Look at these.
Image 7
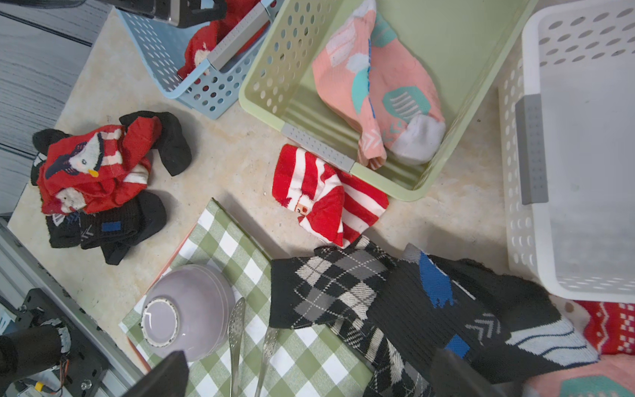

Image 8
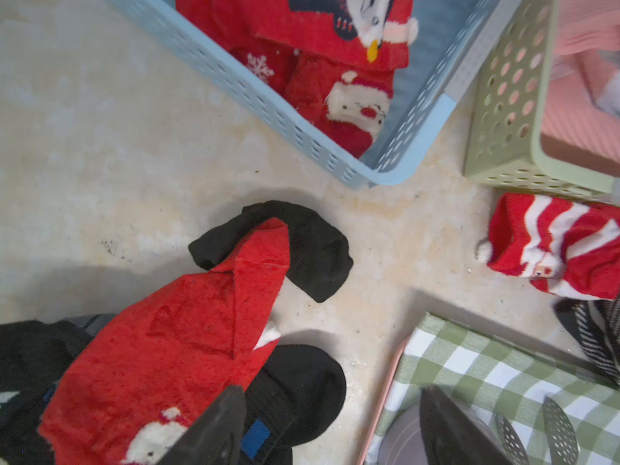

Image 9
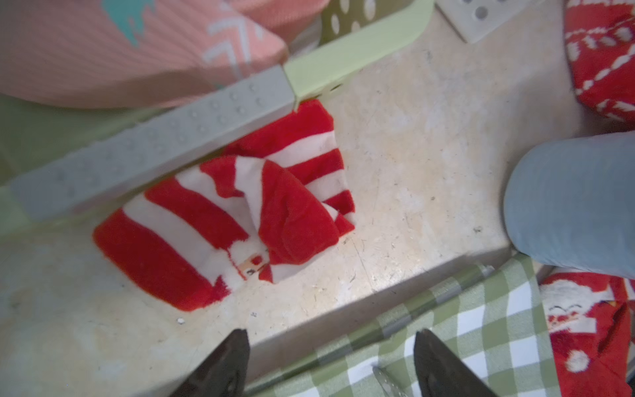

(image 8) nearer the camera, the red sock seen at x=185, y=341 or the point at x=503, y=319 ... The red sock seen at x=185, y=341.
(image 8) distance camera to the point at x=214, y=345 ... 0.182 m.
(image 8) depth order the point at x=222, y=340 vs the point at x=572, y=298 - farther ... The point at x=572, y=298.
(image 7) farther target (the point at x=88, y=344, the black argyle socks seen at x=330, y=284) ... The point at x=88, y=344.
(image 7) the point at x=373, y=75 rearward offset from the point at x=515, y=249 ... 0.053 m.
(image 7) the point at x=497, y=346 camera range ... 0.206 m.
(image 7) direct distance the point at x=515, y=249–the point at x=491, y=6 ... 0.251 m.
